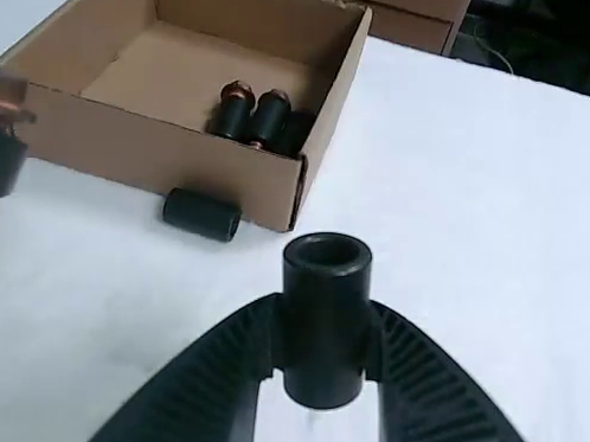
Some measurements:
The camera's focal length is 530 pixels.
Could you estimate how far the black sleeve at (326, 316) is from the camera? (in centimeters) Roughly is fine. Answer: 12cm
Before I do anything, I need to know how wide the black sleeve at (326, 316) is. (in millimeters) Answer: 23mm
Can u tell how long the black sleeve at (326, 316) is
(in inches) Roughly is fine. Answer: 2in
